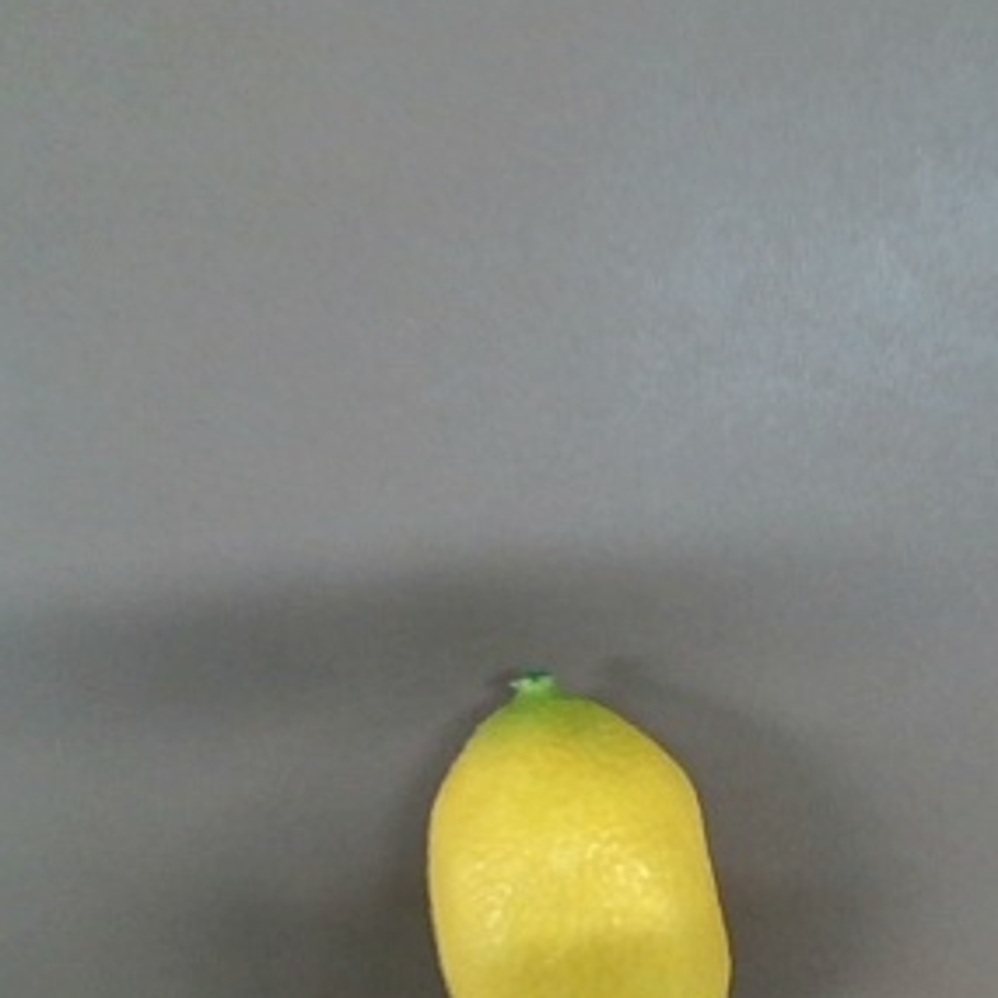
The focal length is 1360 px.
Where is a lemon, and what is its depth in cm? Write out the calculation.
Location: (569, 870)
Edges: (434, 922), (708, 864)
Apparent span = √((708 − 434)² + (922 − 864)²) = 280 px
True span ≈ 5.7 cm
Distance = focal length × true span / apparent span = 1360 × 5.7 / 280 = 27.7 cm
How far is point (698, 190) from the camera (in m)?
0.29
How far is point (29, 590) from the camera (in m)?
0.31
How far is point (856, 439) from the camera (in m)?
0.30
